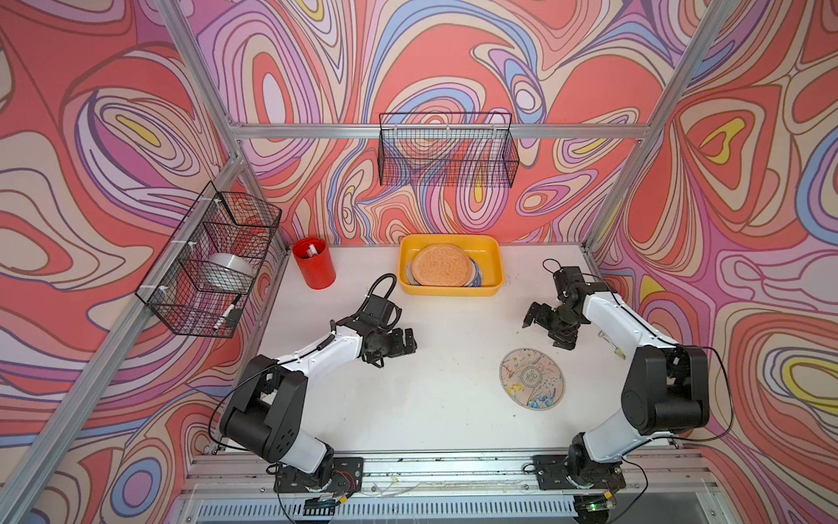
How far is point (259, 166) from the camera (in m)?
1.00
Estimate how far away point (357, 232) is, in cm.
122.1
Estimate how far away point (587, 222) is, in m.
1.20
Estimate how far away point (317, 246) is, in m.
1.06
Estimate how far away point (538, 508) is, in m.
0.71
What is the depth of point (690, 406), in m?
0.46
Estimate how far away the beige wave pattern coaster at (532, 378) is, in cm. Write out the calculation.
Endpoints: (532, 349), (532, 408)
True span ≈ 16.9 cm
Apparent span = 408 - 349 = 59 px
Focal length ≈ 320 px
Depth = focal length × true span / apparent span = 320 × 16.9 / 59 = 91.7 cm
